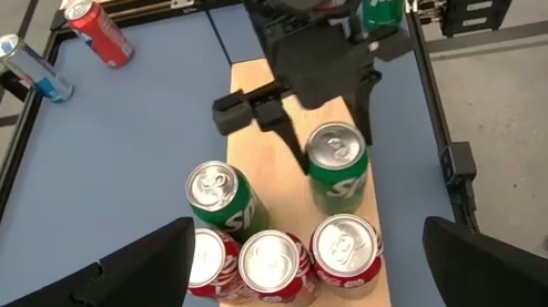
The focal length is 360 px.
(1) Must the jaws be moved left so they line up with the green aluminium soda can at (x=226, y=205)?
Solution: yep
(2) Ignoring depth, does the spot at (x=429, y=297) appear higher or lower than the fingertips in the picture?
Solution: lower
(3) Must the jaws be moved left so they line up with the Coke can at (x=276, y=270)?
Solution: yep
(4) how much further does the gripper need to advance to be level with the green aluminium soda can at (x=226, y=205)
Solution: 0.209 meters
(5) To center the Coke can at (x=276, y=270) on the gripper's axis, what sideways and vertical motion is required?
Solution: left: 0.010 meters and down: 0.127 meters
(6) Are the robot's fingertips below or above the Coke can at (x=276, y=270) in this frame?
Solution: above
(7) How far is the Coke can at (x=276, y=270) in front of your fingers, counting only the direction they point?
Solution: 0.160 meters
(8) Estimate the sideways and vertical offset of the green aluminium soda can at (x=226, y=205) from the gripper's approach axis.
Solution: left: 0.057 meters and down: 0.090 meters
